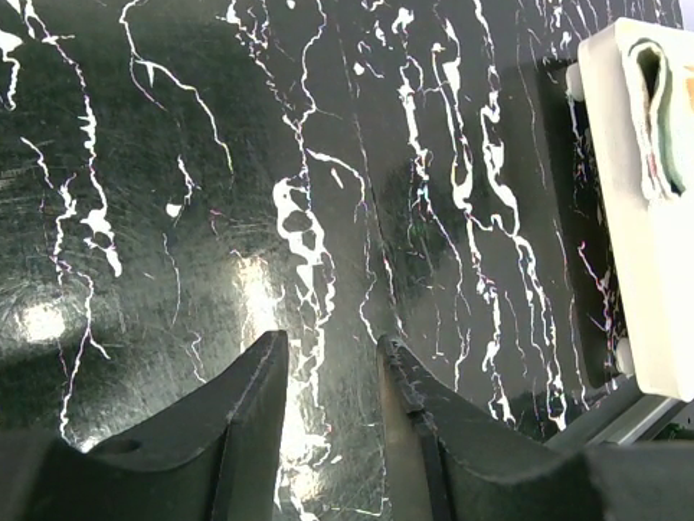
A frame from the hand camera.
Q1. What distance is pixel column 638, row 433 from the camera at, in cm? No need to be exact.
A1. 46cm.

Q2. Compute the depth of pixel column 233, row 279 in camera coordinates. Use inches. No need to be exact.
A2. 10in.

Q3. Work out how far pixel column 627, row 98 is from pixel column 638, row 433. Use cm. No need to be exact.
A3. 27cm.

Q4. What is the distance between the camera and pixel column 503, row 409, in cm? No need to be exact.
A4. 36cm.

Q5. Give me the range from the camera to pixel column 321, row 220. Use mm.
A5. 281mm.

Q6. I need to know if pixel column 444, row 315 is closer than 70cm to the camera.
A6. Yes.

